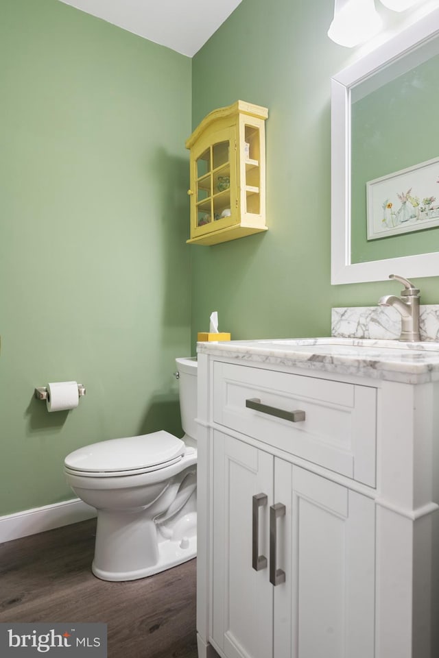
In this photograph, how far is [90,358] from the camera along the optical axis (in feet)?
6.72

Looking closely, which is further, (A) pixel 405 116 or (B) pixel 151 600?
(B) pixel 151 600

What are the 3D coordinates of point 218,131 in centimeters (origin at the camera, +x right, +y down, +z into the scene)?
(0, -90, 182)

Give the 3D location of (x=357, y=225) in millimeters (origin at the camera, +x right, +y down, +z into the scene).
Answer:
(463, -346, 1344)

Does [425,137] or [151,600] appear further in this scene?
[151,600]

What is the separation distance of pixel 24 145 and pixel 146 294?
90 centimetres

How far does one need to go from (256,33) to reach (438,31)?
3.33 feet

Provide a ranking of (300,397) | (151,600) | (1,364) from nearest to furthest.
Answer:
(300,397)
(151,600)
(1,364)

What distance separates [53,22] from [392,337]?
2127 millimetres

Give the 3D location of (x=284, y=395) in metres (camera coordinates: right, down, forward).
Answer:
(0.14, 0.14, 0.85)

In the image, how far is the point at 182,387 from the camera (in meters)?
1.96

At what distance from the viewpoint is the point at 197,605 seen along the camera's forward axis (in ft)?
3.83

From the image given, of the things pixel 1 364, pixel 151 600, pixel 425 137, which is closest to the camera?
pixel 425 137

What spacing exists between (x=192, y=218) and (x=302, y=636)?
1.77 meters

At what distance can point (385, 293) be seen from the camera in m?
1.26

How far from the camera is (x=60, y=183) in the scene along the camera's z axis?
196 cm

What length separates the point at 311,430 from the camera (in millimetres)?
783

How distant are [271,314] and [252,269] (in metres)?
0.26

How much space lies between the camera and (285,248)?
1.67m

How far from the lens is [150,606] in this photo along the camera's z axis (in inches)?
55.3

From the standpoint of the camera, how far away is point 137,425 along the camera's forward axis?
2.20 m

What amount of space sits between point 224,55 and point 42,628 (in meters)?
2.57

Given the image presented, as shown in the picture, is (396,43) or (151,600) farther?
(151,600)
